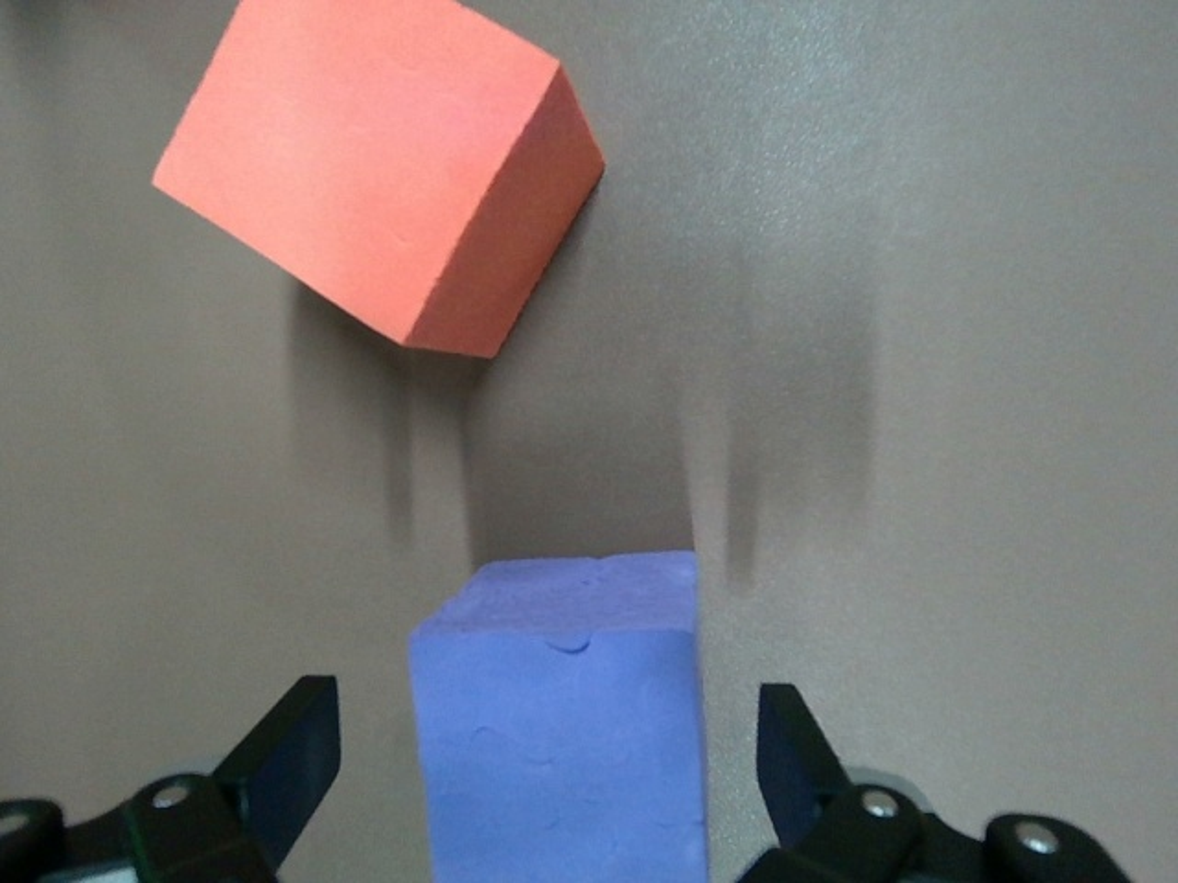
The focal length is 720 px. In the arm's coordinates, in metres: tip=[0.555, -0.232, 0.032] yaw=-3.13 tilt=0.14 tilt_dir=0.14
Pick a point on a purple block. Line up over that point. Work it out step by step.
Purple block: pixel (556, 718)
Where the gripper would land: (550, 718)
Error right in the image ≈ 0.005 m
Error up in the image ≈ 0.010 m
Image right, in the arm's axes = (cos(yaw), sin(yaw)) = (cos(-3.13), sin(-3.13)) = (-1.000, -0.012)
Image up, in the arm's axes = (-sin(yaw), cos(yaw)) = (0.012, -1.000)
Move = error right × image right + error up × image up = 0.005 × (-1.000, -0.012) + 0.010 × (0.012, -1.000) = (-0.005, -0.010) m
Target = tip + move = (0.555, -0.232) + (-0.005, -0.010) = (0.550, -0.242) m
Distance to move = √((-0.005)² + (-0.010)²) = 0.011 m
Lined up to begin with (within 0.02 m)? 0.011 < 0.02, so yes
